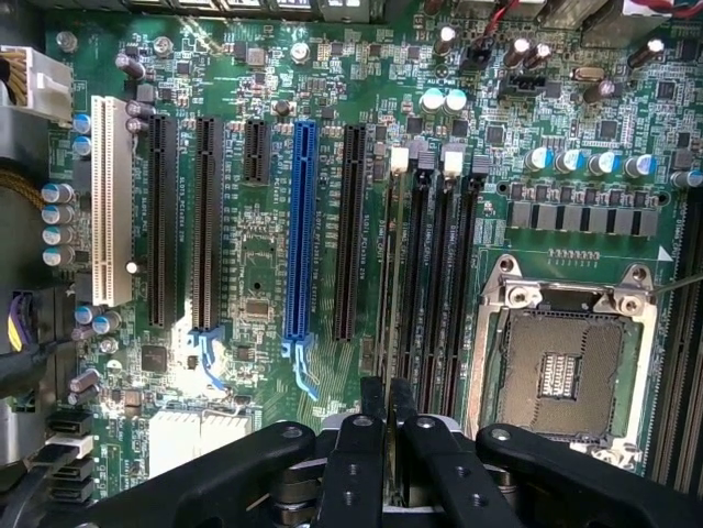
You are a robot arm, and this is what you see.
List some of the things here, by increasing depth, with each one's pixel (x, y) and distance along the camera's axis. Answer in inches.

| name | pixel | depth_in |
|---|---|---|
| white power connector | [47, 84] | 6.7 |
| black expansion slot | [471, 186] | 6.8 |
| white expansion slot | [112, 152] | 6.9 |
| black expansion slot | [355, 138] | 7.0 |
| black expansion slot | [256, 167] | 7.1 |
| blue expansion slot | [297, 341] | 7.3 |
| black memory slot | [387, 255] | 7.3 |
| black expansion slot | [205, 286] | 7.4 |
| black expansion slot | [164, 310] | 7.4 |
| green motherboard | [335, 206] | 7.4 |
| black memory slot | [411, 303] | 7.4 |
| black expansion slot | [433, 352] | 7.5 |
| black expansion slot | [676, 451] | 7.6 |

